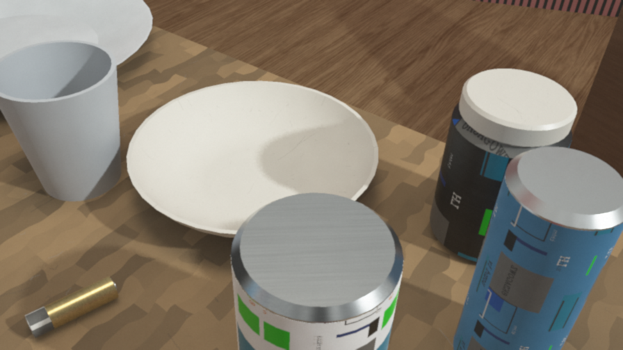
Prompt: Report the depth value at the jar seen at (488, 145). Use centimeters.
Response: 33.8 centimetres.

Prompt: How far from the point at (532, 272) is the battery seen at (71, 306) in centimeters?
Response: 25.1 centimetres.

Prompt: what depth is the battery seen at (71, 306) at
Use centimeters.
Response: 34.4 centimetres.

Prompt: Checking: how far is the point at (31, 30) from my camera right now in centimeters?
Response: 61.9 centimetres.

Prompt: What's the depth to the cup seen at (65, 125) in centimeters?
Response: 37.9 centimetres.

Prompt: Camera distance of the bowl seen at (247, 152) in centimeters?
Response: 47.3 centimetres.

